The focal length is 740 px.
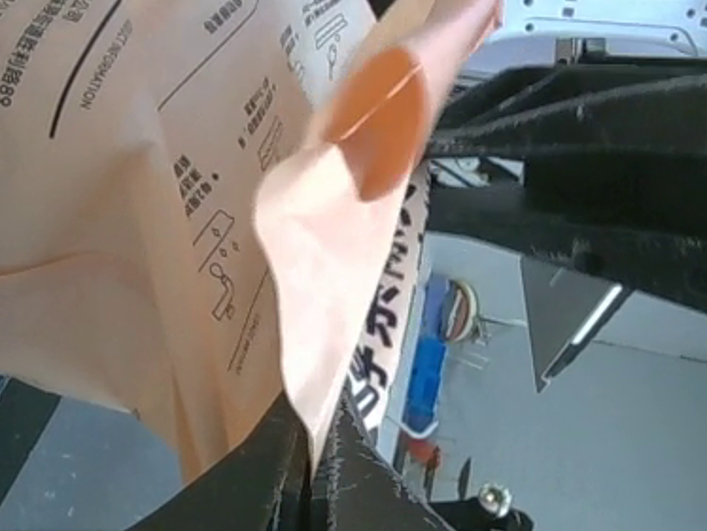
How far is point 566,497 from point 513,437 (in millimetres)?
303

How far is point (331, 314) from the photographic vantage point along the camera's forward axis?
11.6 cm

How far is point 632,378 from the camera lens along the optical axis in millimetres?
3154

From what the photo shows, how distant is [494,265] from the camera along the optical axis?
314.6cm

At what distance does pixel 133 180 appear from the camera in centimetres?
14.7

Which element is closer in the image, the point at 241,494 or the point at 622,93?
the point at 241,494

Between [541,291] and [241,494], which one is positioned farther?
[541,291]

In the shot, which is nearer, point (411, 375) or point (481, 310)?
point (411, 375)

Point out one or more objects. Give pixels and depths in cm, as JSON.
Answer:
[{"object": "bag", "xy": [29, 95], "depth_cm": 14.4}]

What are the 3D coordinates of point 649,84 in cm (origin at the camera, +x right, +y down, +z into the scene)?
(8.8, -5.4, 21.7)

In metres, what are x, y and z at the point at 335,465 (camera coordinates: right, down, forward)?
(-0.002, 0.026, 0.096)

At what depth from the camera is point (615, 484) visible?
110.56 inches

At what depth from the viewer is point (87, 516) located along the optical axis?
1.315ft

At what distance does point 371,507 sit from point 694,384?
3444mm

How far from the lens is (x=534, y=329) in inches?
35.80

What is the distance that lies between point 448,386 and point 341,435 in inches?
119.20

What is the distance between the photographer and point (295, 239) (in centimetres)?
11.1

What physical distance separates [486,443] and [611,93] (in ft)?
9.23
